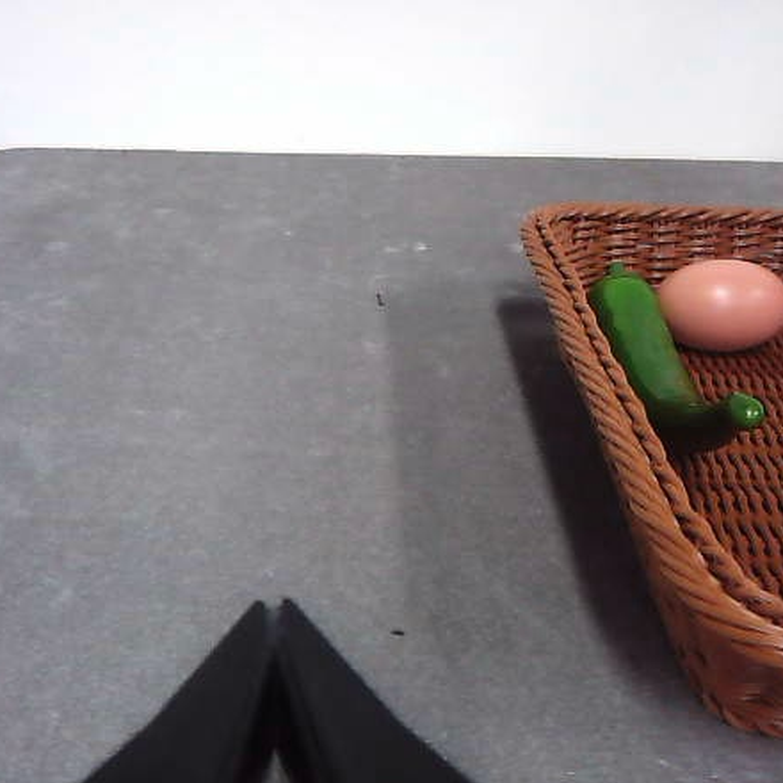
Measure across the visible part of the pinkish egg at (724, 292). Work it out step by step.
True size ≈ 4.3 cm
Edges: (716, 260), (738, 350)
Apparent size = √((738 - 716)² + (350 - 260)²) = 93 px
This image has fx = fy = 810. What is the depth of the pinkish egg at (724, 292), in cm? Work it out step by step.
Distance = focal length · true size / apparent size = 810 · 4.3 / 93 = 37.5 cm
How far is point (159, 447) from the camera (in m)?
0.35
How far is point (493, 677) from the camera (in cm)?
25.3
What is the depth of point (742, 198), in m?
0.61
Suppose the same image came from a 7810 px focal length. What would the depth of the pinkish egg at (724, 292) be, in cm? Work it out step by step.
Distance = focal length · true size / apparent size = 7810 · 4.3 / 93 = 361.1 cm
